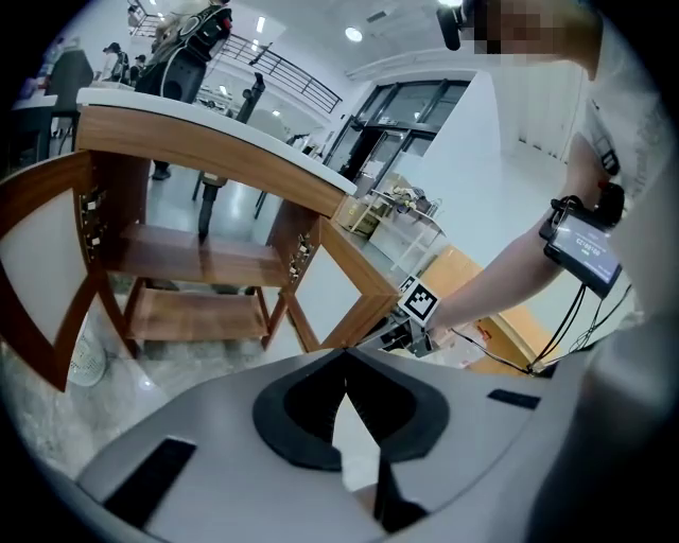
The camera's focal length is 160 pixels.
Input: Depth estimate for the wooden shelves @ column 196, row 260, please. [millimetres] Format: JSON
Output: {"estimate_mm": 354}
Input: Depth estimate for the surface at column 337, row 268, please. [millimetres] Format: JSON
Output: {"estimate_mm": 331}
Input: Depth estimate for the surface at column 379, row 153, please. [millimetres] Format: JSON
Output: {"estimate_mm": 3305}
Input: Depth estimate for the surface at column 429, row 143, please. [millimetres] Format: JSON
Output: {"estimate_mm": 2529}
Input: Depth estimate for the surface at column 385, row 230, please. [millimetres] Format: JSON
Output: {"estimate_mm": 2452}
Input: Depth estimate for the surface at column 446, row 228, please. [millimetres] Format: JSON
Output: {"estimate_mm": 1991}
